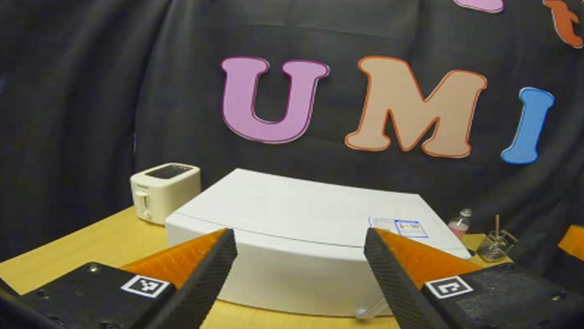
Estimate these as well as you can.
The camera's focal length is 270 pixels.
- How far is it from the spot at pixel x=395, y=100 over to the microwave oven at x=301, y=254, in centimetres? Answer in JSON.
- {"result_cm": 53.7}
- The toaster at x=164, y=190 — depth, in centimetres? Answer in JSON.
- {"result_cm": 61.9}
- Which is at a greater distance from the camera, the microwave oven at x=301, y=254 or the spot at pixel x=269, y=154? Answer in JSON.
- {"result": "spot at pixel x=269, y=154"}
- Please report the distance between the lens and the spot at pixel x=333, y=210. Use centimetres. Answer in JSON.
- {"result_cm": 44.1}
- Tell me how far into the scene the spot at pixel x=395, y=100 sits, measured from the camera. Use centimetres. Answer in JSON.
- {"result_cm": 65.4}
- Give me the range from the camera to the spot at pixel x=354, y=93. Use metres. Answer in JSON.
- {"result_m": 0.681}
